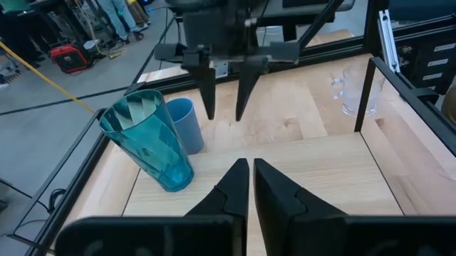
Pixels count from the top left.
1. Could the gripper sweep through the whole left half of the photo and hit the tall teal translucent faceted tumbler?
Yes.
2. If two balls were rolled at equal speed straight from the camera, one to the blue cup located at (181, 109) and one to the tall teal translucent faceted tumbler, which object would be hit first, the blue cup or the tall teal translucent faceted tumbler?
The tall teal translucent faceted tumbler.
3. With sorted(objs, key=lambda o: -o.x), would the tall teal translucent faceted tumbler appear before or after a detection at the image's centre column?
After.
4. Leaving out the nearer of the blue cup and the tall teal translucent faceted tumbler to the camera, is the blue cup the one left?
Yes.
